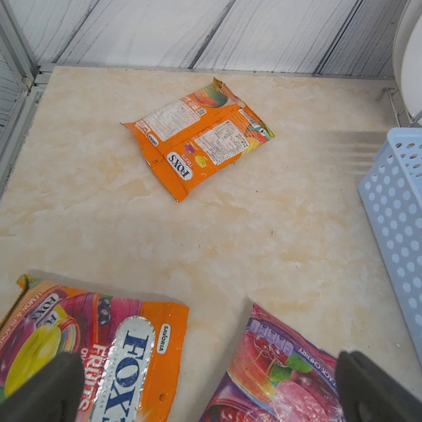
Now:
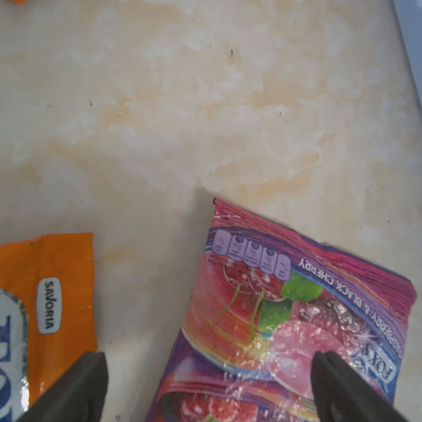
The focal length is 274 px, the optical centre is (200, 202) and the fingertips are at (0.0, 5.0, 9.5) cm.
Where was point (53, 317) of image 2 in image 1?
[164, 345]
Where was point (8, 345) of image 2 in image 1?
[144, 350]
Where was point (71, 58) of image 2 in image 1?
[194, 225]
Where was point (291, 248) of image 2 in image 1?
[295, 341]
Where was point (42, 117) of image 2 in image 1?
[177, 249]
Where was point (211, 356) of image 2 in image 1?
[241, 387]
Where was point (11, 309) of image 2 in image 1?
[150, 332]
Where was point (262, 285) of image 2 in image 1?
[275, 355]
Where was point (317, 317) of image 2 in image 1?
[306, 384]
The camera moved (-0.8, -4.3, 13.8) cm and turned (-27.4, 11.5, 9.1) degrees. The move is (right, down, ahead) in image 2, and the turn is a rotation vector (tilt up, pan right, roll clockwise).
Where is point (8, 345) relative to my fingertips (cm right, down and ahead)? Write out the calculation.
In image 1: (144, 350)
Lens distortion: small
Without the rotation = (144, 350) rotated by (27.4, -11.5, -9.1) degrees = (107, 221)
Shift in y = 221 - 345 = -124 px
Pixels from centre = 221 - 202 = 19 px
Depth = (focal length · move down - pixels from centre · move ahead) / shift = (274 · (-4.3) - 19 · 13.8) / (-124) = (-1178.2 - 262.2) / (-124) = -1440.4 / (-124) = 11.6 cm
Right of the camera ≈ -8.2 cm
Down from the camera ≈ 5.7 cm
Offset = (right, down, depth) - fingertips = (-8.2, 5.7, 11.6) - (0.0, 5.0, 9.5) = (-8.2, 0.7, 2.1) cm
Between the fingers? no
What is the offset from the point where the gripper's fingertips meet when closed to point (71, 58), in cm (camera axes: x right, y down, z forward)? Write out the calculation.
In image 1: (194, 225)
Lens distortion: small
Without the rotation = (194, 225) rotated by (27.4, -11.5, -9.1) degrees = (127, 92)
Shift in x = 127 - 71 = 56 px
Pixels from centre = 127 - 200 = -73 px
Depth = (focal length · move right - pixels from centre · move ahead) / shift = (274 · (-0.8) - (-73) · 13.8) / 56 = (-219.2 - (-1007.4)) / 56 = 788.2 / 56 = 14.1 cm
Right of the camera ≈ -6.7 cm
Down from the camera ≈ -7.0 cm
Offset = (right, down, depth) - fingertips = (-6.7, -7.0, 14.1) - (0.0, 5.0, 9.5) = (-6.7, -12.0, 4.6) cm
Between the fingers? no
